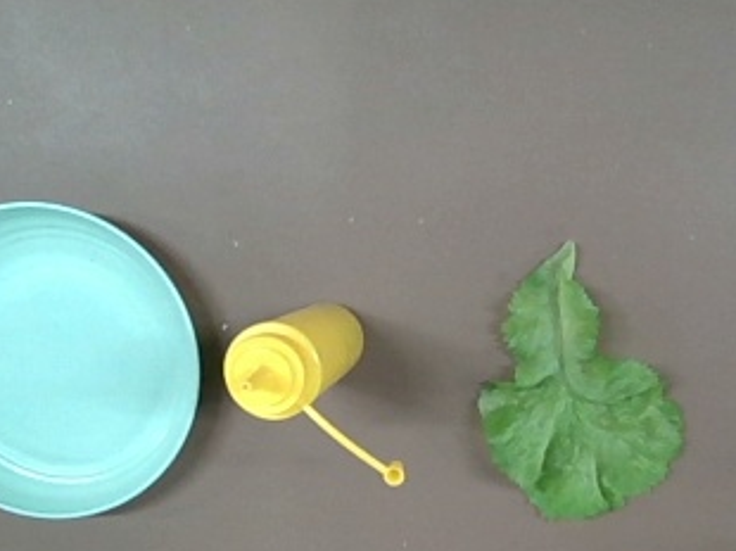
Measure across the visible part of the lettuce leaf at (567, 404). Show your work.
Actual span ≈ 14.3 cm
Endpoints: (506, 311), (630, 500)
Apparent span = √((630 - 506)² + (500 - 311)²) = 226 px
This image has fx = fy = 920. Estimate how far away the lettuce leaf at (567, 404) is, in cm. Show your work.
Distance from the camera = focal length × actual span / apparent span = 920 × 14.3 / 226 = 58.2 cm
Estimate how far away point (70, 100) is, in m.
0.563
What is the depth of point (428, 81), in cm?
55.2
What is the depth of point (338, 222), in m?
0.568
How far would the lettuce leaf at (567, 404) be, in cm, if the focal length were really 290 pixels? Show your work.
Distance from the camera = focal length × actual span / apparent span = 290 × 14.3 / 226 = 18.3 cm
